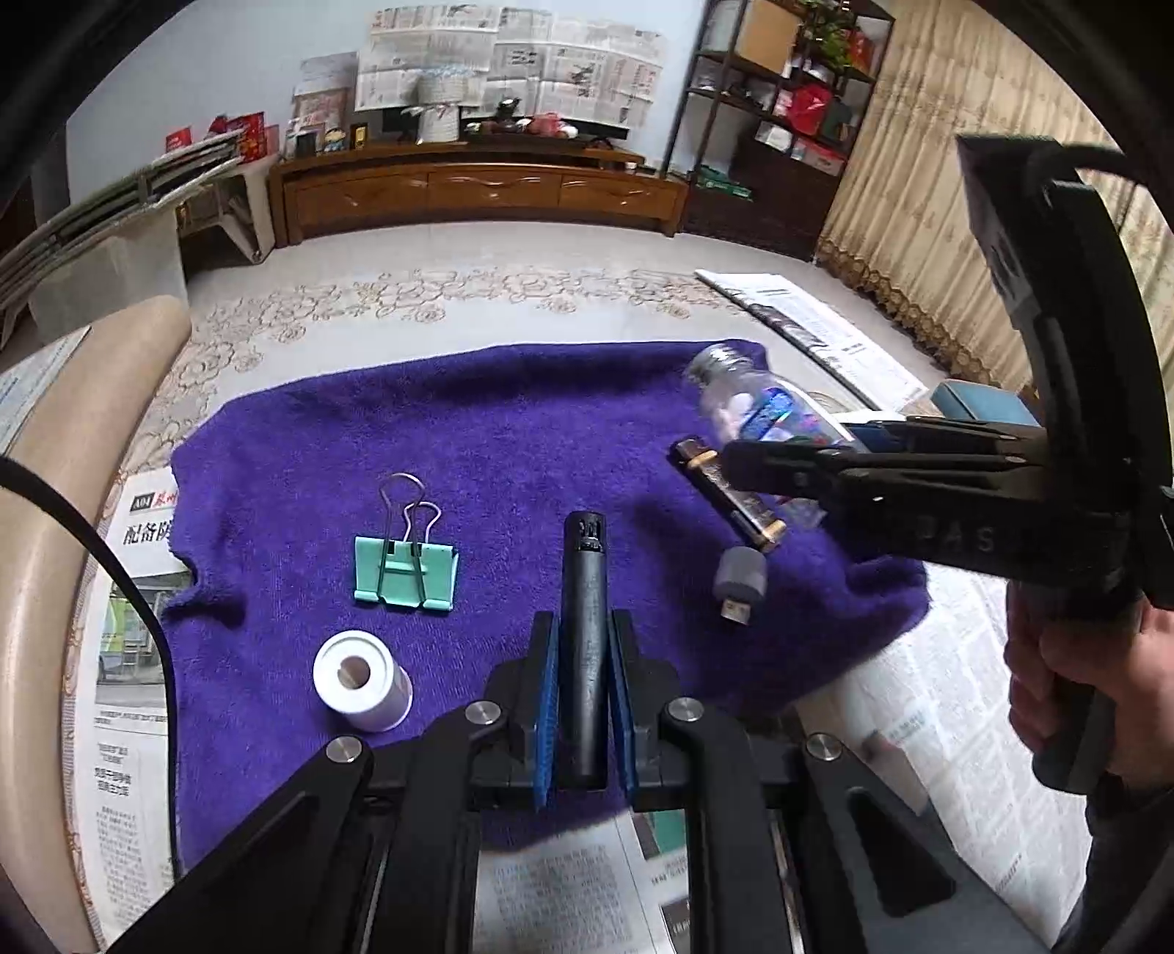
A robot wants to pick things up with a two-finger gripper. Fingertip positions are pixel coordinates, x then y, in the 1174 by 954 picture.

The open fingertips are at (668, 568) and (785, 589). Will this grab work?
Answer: Yes

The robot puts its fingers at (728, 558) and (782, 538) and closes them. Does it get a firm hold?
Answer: No

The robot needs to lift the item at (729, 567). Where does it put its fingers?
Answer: [[688, 586], [770, 605]]

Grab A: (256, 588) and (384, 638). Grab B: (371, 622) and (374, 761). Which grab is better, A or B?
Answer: B

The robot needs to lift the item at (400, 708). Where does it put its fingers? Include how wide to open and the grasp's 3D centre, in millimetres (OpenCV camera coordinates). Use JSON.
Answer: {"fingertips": [[326, 737], [417, 644]], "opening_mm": 51, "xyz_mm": [-76, 65, 142]}

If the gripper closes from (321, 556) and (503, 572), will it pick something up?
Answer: Yes

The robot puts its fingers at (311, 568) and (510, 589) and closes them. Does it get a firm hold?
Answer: Yes

